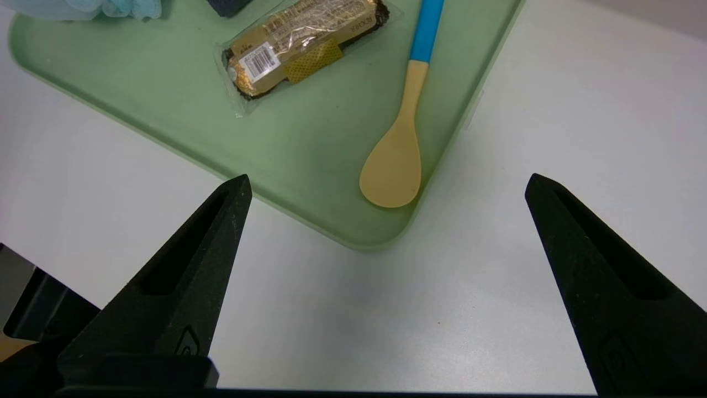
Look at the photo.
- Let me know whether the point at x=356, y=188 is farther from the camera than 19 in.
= no
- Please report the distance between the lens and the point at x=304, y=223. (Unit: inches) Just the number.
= 10.4
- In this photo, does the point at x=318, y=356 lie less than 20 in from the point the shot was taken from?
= yes
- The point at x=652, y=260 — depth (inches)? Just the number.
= 9.0
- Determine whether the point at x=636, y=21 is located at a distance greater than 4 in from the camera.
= yes
